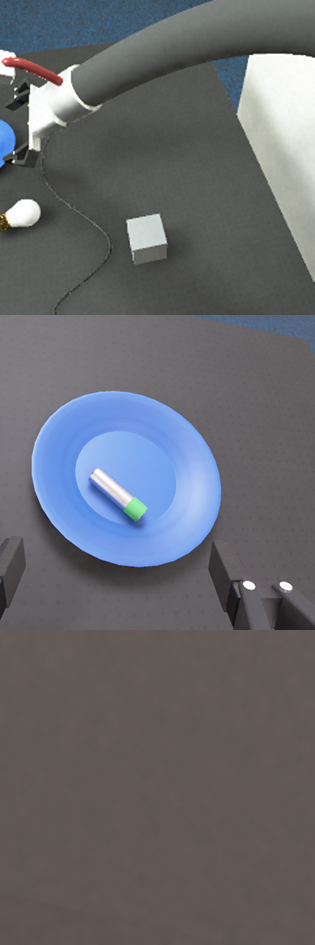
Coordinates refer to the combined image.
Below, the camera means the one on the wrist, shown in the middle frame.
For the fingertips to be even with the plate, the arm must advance 0.122 m.
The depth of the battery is 0.241 m.
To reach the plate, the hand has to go right.
